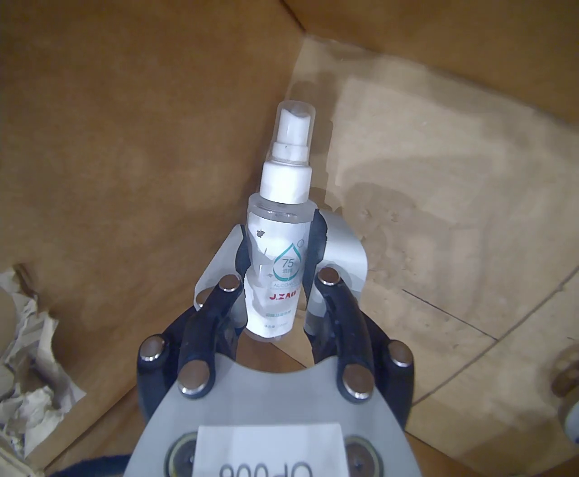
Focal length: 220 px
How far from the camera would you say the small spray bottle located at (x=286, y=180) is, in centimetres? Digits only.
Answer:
10.6
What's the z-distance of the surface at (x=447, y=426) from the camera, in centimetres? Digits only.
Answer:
14.3
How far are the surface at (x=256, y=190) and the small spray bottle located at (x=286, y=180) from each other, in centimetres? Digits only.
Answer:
4.5
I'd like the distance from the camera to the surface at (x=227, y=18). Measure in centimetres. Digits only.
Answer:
6.5
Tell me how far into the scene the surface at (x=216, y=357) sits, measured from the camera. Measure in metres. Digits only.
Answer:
0.064
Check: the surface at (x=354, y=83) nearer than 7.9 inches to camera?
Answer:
Yes.
